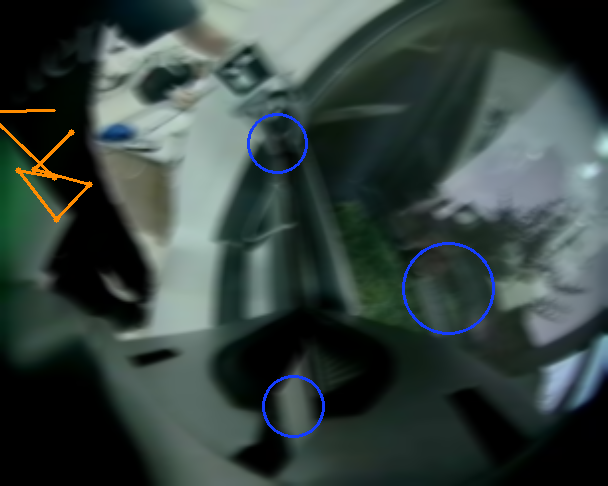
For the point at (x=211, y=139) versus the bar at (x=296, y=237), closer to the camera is the bar at (x=296, y=237).
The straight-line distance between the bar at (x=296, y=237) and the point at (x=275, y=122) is 396 mm.
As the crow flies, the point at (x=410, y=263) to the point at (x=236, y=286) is 789 mm.
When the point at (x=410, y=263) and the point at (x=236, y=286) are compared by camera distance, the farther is the point at (x=236, y=286).
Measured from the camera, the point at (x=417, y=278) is 305 mm away.
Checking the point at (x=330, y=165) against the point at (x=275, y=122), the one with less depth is the point at (x=275, y=122).
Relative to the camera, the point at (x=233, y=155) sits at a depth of 432 mm.
